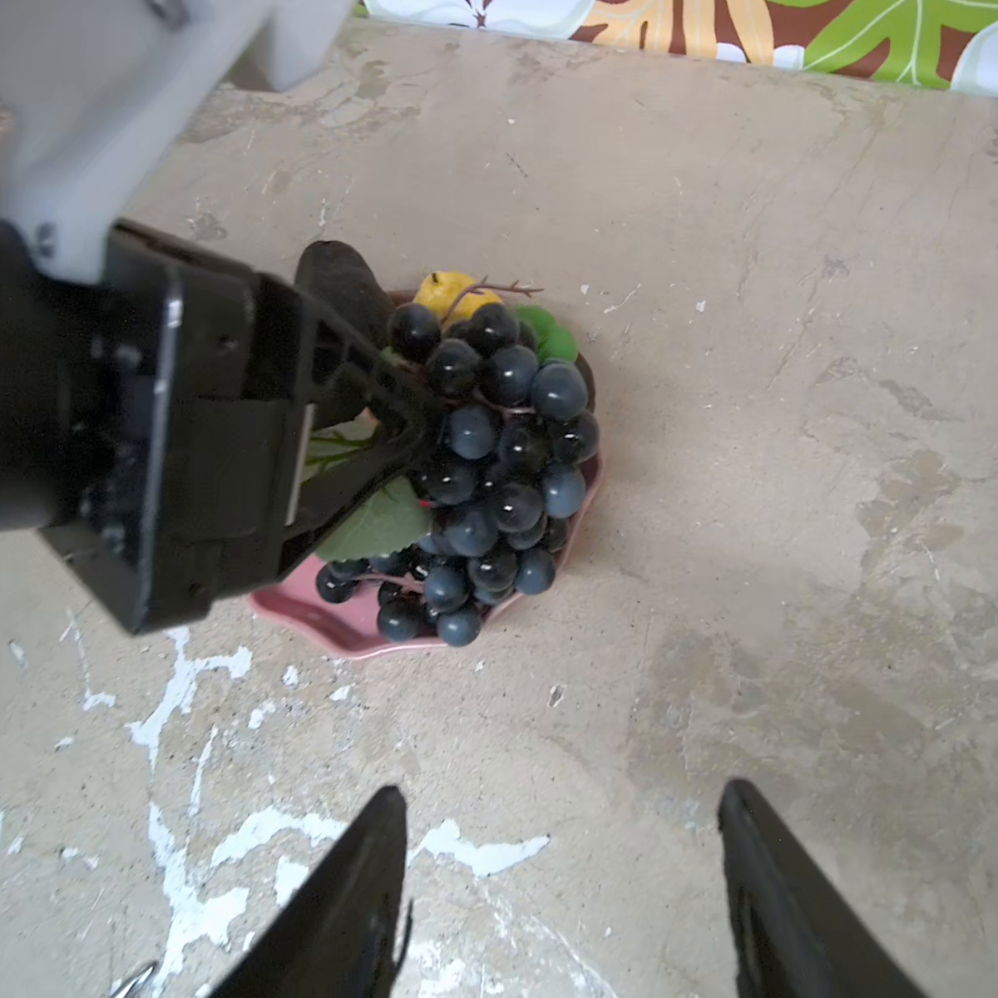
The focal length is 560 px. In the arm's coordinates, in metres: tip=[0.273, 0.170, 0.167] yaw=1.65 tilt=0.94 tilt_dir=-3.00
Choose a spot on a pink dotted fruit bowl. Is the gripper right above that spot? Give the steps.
Pink dotted fruit bowl: pixel (325, 618)
Going straight down, the gripper lands at: (584, 806)
Gap right in the picture ≈ -0.117 m
Gap up in the picture ≈ 0.072 m
Picture right, in the arm's axes = (cos(yaw), sin(yaw)) = (cos(1.65), sin(1.65)) = (-0.079, 0.997)
Picture up, in the arm's axes = (-sin(yaw), cos(yaw)) = (-0.997, -0.079)
Move = gap right × picture right + gap up × picture up = -0.117 × (-0.079, 0.997) + 0.072 × (-0.997, -0.079) = (-0.063, -0.122) m
New position = tip + move = (0.273, 0.170) + (-0.063, -0.122) = (0.210, 0.048) m
Length of the move = √((-0.063)² + (-0.122)²) = 0.137 m
Lined up (within 0.02 m)? 0.137 ≥ 0.02, so no
